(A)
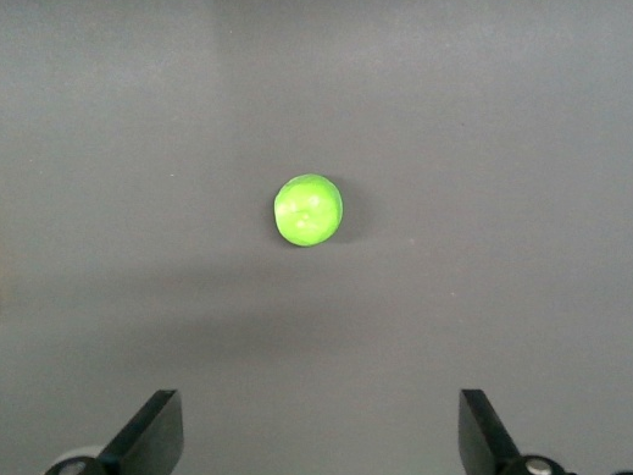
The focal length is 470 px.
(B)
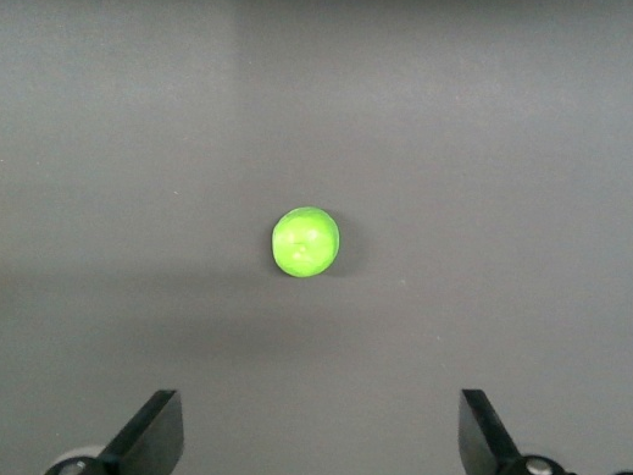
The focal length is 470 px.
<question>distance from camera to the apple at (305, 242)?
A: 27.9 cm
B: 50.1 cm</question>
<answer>B</answer>
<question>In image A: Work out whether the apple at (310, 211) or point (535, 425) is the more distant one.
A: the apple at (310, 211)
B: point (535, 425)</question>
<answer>B</answer>
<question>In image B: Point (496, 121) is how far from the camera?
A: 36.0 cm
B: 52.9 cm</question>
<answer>B</answer>
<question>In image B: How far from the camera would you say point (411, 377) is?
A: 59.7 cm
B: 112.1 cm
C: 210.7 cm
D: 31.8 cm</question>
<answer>A</answer>
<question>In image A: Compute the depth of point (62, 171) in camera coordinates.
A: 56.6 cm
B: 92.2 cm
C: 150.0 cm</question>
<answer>A</answer>
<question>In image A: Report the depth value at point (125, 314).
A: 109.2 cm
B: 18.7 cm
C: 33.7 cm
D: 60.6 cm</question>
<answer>D</answer>
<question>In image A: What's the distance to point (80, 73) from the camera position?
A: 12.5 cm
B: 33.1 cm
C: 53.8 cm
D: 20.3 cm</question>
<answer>C</answer>
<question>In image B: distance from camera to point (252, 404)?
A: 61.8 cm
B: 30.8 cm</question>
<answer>A</answer>
